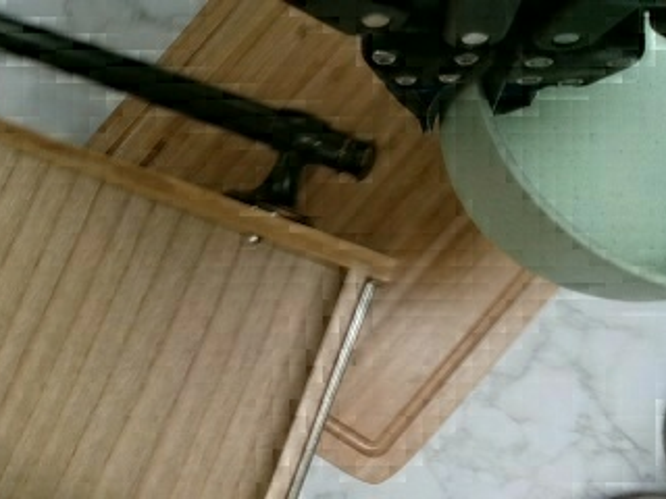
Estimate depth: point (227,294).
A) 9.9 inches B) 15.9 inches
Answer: B)
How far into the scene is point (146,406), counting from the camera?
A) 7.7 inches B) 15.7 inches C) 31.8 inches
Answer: B)
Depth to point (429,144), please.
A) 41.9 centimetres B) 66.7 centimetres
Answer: A)
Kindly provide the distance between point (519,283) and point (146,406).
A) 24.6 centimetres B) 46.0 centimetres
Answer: A)
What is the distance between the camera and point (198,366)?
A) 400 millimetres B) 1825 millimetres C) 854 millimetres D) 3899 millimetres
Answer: A)
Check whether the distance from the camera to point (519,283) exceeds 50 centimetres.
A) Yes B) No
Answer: B)
